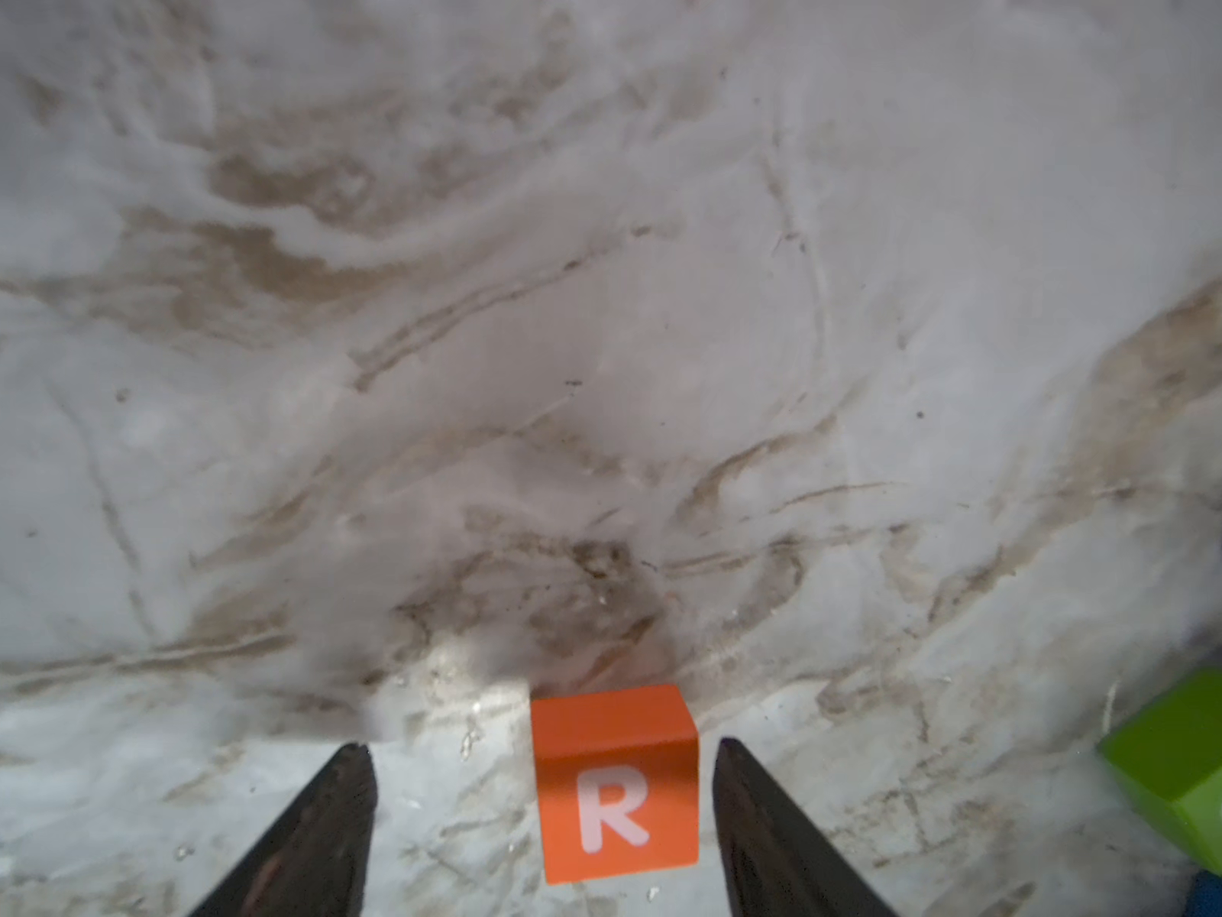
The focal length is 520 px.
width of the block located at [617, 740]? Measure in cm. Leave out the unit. 2.9
